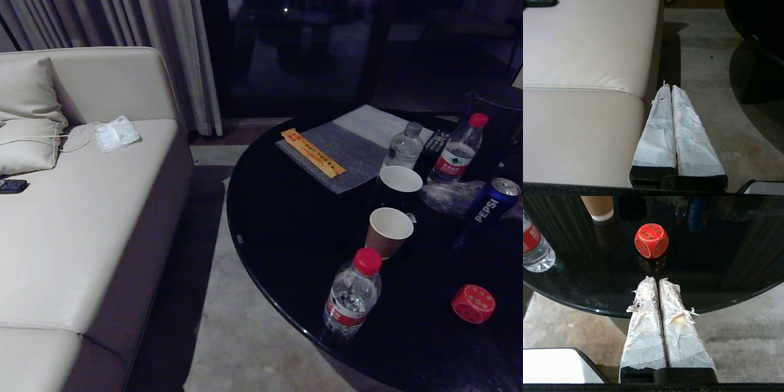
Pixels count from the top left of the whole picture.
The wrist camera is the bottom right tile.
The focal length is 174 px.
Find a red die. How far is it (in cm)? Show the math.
Pixel: (651, 240)
Endpoints: (642, 225), (660, 256)
Size in pixels = sqrt((660 - 642)**2 + (256 - 225)**2) = 36 px
Actual size ~ 6.7 cm
Depth = focal length * actual size / size in pixels = 174 * 6.7 / 36 = 32.4 cm
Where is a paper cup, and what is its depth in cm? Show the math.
Pixel: (599, 208)
Endpoints: (586, 208), (613, 208)
Size in pixels = 613 - 586 = 27 px
Actual size ~ 6.2 cm
Depth = focal length * actual size / size in pixels = 174 * 6.2 / 27 = 40.0 cm
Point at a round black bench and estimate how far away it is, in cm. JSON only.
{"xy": [739, 277], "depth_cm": 31.8}
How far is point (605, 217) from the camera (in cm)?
42.3
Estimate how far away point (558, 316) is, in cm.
80.6
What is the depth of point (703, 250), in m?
0.36
